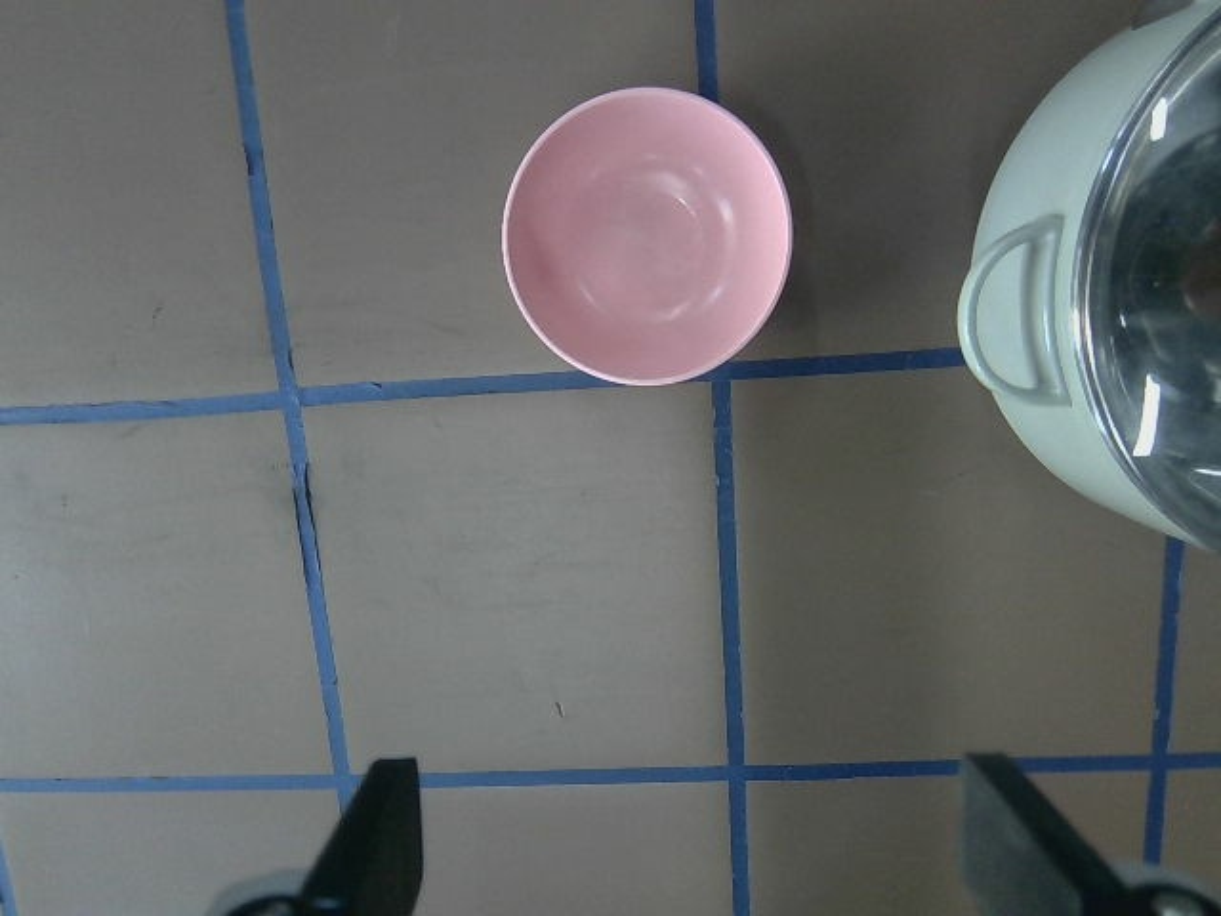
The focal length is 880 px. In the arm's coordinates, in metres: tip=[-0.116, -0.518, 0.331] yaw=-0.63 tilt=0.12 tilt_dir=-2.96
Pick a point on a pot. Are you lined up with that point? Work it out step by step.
Pot: pixel (1092, 291)
Where the gripper would land: (687, 450)
Offset right in the picture ≈ 0.151 m
Offset up in the picture ≈ 0.084 m
Picture right, in the arm's axes = (cos(yaw), sin(yaw)) = (cos(-0.63), sin(-0.63)) = (0.808, -0.589)
Picture up, in the arm's axes = (-sin(yaw), cos(yaw)) = (0.589, 0.808)
Move = offset right × picture right + offset up × picture up = 0.151 × (0.808, -0.589) + 0.084 × (0.589, 0.808) = (0.171, -0.021) m
Target = tip + move = (-0.116, -0.518) + (0.171, -0.021) = (0.055, -0.539) m
Length of the move = √(0.171² + (-0.021)²) = 0.172 m
Lined up (within 0.02 m)? 0.172 ≥ 0.02, so no
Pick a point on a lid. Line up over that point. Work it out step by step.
Lid: pixel (1151, 237)
Where the gripper would land: (687, 450)
Offset right in the picture ≈ 0.209 m
Offset up in the picture ≈ 0.107 m
Picture right, in the arm's axes = (cos(yaw), sin(yaw)) = (cos(-0.63), sin(-0.63)) = (0.808, -0.589)
Picture up, in the arm's axes = (-sin(yaw), cos(yaw)) = (0.589, 0.808)
Move = offset right × picture right + offset up × picture up = 0.209 × (0.808, -0.589) + 0.107 × (0.589, 0.808) = (0.232, -0.037) m
Target = tip + move = (-0.116, -0.518) + (0.232, -0.037) = (0.116, -0.555) m
Length of the move = √(0.232² + (-0.037)²) = 0.235 m
Already lined up (within 0.02 m)? 0.235 ≥ 0.02, so no
